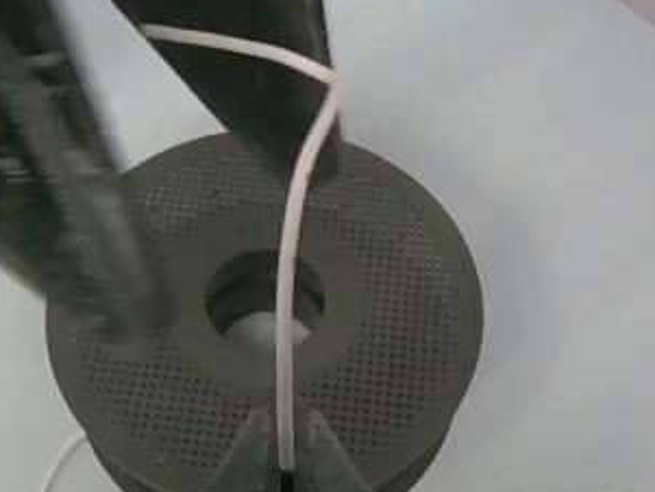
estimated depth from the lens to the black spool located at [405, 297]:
0.393 metres
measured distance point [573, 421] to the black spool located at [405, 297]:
0.118 metres
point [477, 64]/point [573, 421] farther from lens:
point [477, 64]
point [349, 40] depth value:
0.577 metres
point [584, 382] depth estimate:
0.444 metres
